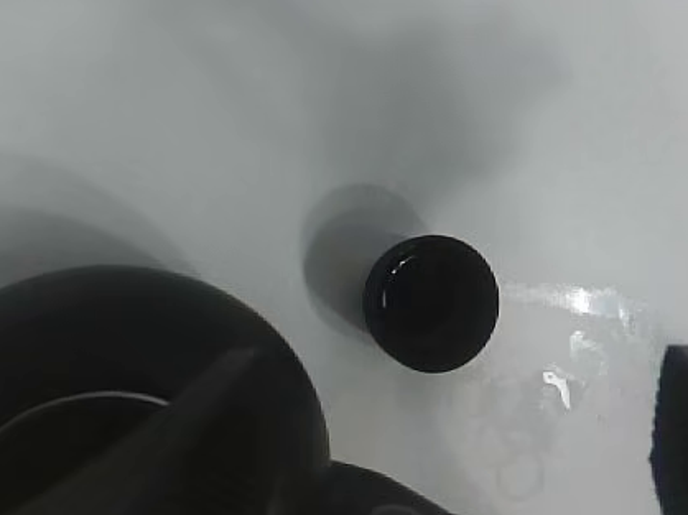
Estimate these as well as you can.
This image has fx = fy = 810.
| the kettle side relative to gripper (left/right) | Left |
